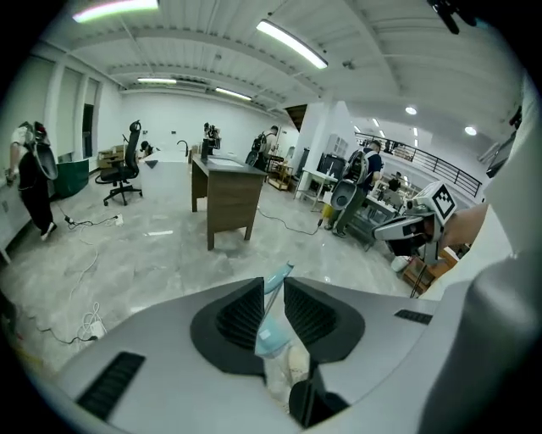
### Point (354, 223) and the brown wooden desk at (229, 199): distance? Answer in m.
2.26 m

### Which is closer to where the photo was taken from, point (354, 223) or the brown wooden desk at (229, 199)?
the brown wooden desk at (229, 199)

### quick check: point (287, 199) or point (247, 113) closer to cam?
point (287, 199)

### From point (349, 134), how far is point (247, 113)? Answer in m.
4.01 m

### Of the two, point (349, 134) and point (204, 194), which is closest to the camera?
point (204, 194)

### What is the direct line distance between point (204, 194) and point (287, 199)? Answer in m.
1.85 m

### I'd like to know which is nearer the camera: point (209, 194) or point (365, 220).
point (209, 194)

